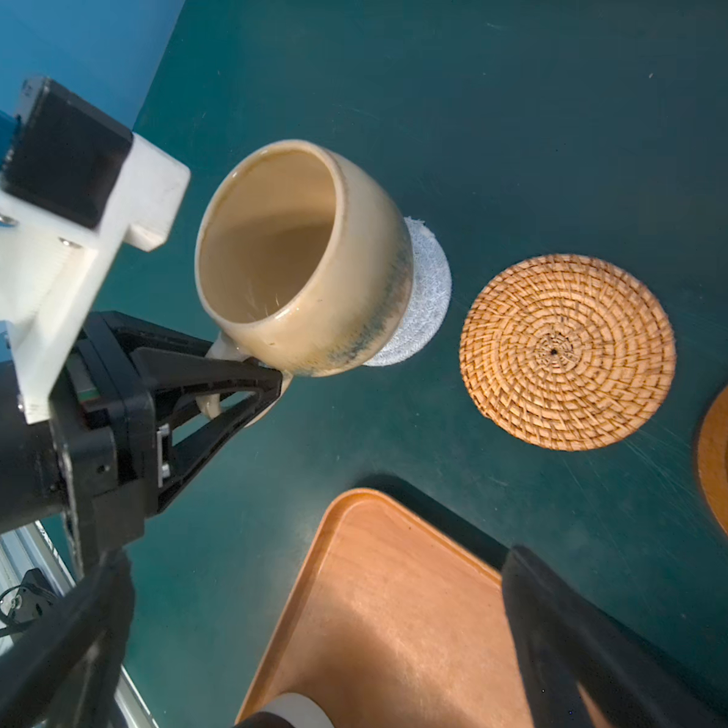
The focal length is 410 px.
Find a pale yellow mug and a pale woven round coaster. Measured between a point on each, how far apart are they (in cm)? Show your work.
Pale yellow mug: pixel (344, 263), depth ≈ 16.5 cm
Pale woven round coaster: pixel (568, 344), depth ≈ 23.8 cm
Offset across the image ≈ 13.9 cm
Depth offset = 23.8 - 16.5 = 7.3 cm
Total distance = √(offset across the image² + depth offset²) = √(13.9² + 7.3²) = 15.7 cm
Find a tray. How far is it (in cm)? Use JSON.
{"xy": [393, 642], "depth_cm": 26.0}
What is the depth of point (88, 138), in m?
0.117
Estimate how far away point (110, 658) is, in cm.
8.6
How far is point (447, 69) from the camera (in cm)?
30.8
